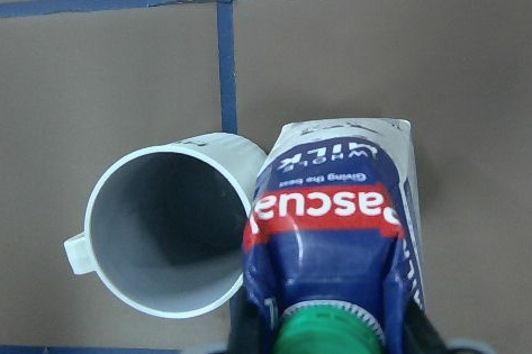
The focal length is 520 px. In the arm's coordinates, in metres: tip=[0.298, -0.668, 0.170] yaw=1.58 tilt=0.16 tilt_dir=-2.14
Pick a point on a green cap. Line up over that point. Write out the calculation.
Green cap: at (326, 352)
Where the gripper would land: (324, 317)
Gap right in the image ≈ 0.003 m
Gap up in the image ≈ 0.003 m
Image right, in the arm's axes = (cos(yaw), sin(yaw)) = (cos(1.58), sin(1.58)) = (-0.009, 1.000)
Image up, in the arm's axes = (-sin(yaw), cos(yaw)) = (-1.000, -0.009)
Move = gap right · image right + gap up · image up = 0.003 · (-0.009, 1.000) + 0.003 · (-1.000, -0.009) = (-0.003, 0.003) m
Target = tip + move = (0.298, -0.668) + (-0.003, 0.003) = (0.295, -0.665) m
Length of the move = √((-0.003)² + 0.003²) = 0.004 m
Lined up before the move (within 0.02 m)? 0.004 < 0.02, so yes
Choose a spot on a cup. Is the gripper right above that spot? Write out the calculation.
Cup: at (167, 211)
Where the gripper would land: (324, 317)
Gap right in the image ≈ -0.110 m
Gap up in the image ≈ 0.005 m
Image right, in the arm's axes = (cos(yaw), sin(yaw)) = (cos(1.58), sin(1.58)) = (-0.009, 1.000)
Image up, in the arm's axes = (-sin(yaw), cos(yaw)) = (-1.000, -0.009)
Move = gap right · image right + gap up · image up = -0.110 · (-0.009, 1.000) + 0.005 · (-1.000, -0.009) = (-0.004, -0.110) m
Target = tip + move = (0.298, -0.668) + (-0.004, -0.110) = (0.294, -0.778) m
Length of the move = √((-0.004)² + (-0.110)²) = 0.110 m
Lined up (within 0.02 m)? 0.110 ≥ 0.02, so no
